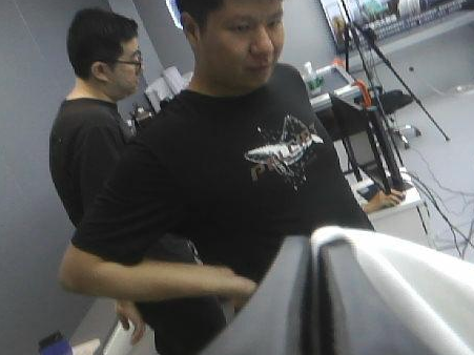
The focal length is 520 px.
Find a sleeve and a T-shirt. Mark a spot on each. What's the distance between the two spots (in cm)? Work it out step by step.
Sleeve: pixel (139, 206), depth ≈ 71.5 cm
T-shirt: pixel (237, 174), depth ≈ 73.5 cm
Offset in the image plane ≈ 13.7 cm
Depth offset = 73.5 - 71.5 = 2.0 cm
Distance = √(offset in the image plane² + depth offset²) = √(13.7² + 2.0²) = 13.8 cm
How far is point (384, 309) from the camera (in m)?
0.085
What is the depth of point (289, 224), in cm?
77.0
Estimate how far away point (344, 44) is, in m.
4.089
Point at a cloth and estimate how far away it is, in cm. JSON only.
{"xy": [89, 138], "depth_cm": 109.7}
